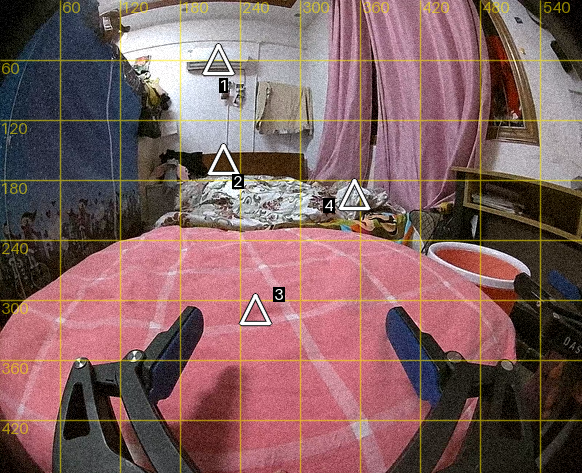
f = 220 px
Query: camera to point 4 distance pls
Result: 1.20 m
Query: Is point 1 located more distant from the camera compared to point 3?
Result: Yes
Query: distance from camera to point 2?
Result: 2.47 m
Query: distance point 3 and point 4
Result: 1.15 m
